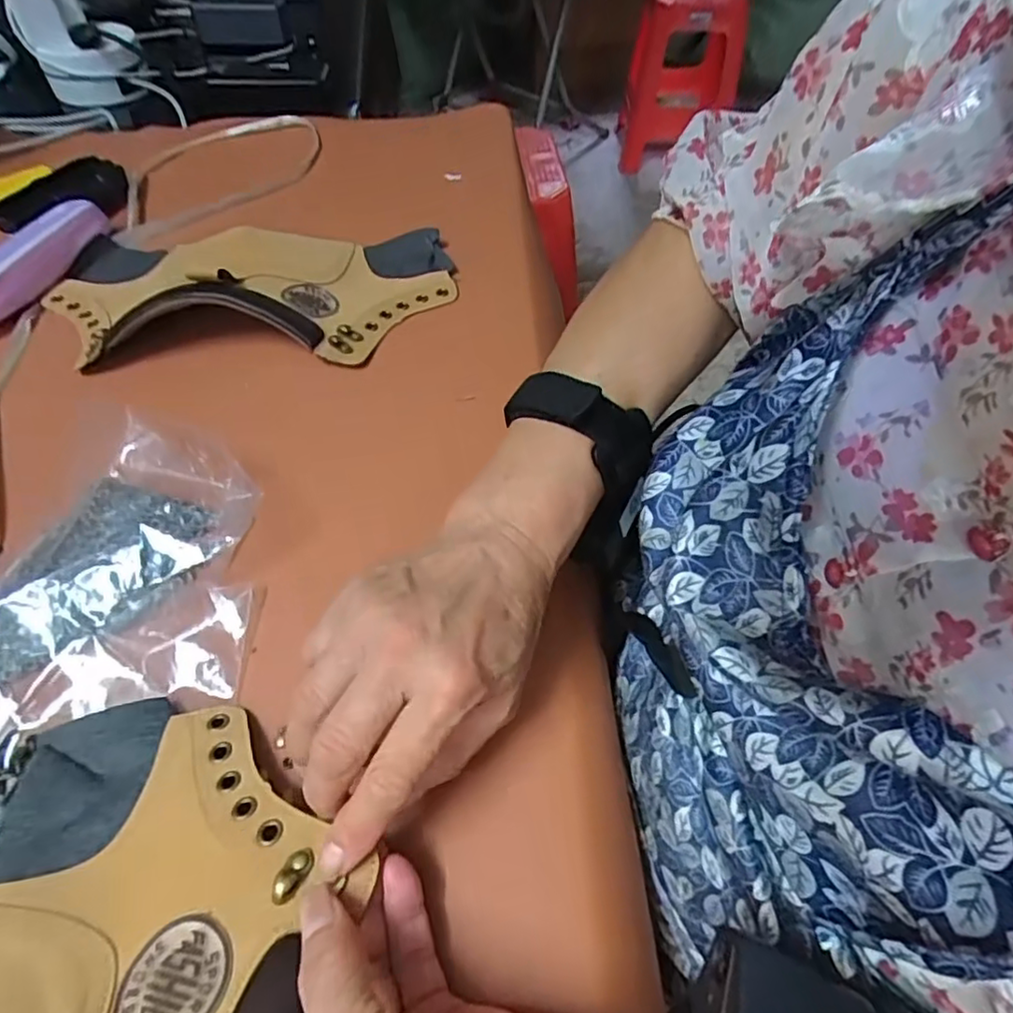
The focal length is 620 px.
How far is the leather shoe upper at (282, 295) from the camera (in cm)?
44.3
